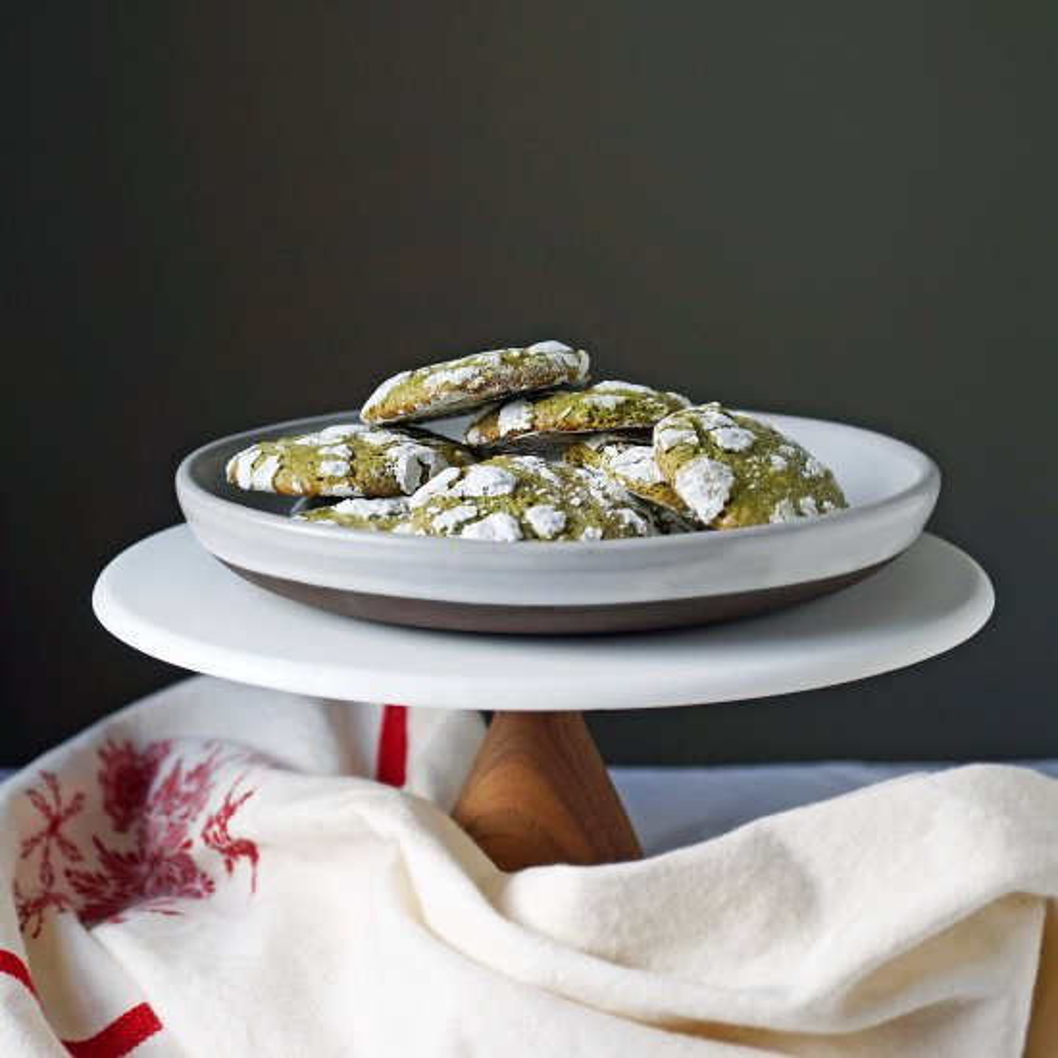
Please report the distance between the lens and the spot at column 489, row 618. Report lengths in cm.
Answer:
68.9 centimetres.
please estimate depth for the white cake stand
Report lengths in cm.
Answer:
67.4 centimetres.
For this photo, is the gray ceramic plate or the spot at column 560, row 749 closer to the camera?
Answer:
The gray ceramic plate.
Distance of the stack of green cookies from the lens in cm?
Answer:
76.0 centimetres.
